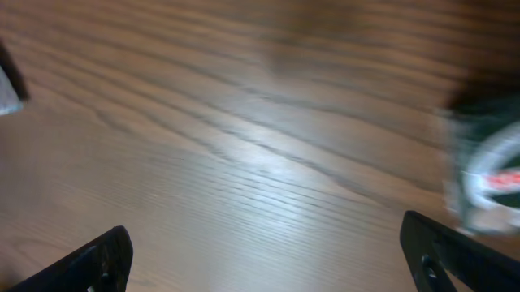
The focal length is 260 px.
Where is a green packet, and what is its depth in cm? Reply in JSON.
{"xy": [483, 186], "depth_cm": 11.8}
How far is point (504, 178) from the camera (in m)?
0.114
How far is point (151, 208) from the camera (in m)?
0.228
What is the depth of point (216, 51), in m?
0.151
